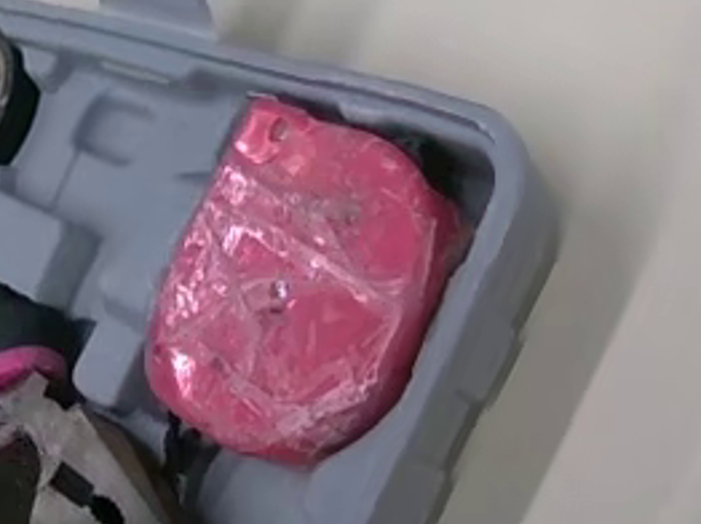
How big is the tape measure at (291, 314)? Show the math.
Physical span ~ 5.9 cm
Edge pixels: (235, 451), (367, 132)
Span in pixels = sqrt((367 - 235)**2 + (451 - 132)**2) = 345 px
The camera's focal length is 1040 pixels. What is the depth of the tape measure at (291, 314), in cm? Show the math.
Depth = focal length * physical span / span in pixels = 1040 * 5.9 / 345 = 17.8 cm
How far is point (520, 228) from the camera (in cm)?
15.9
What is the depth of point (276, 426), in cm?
17.0
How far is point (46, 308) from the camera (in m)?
0.230
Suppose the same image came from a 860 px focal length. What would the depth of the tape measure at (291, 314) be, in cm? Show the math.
Depth = focal length * physical span / span in pixels = 860 * 5.9 / 345 = 14.7 cm
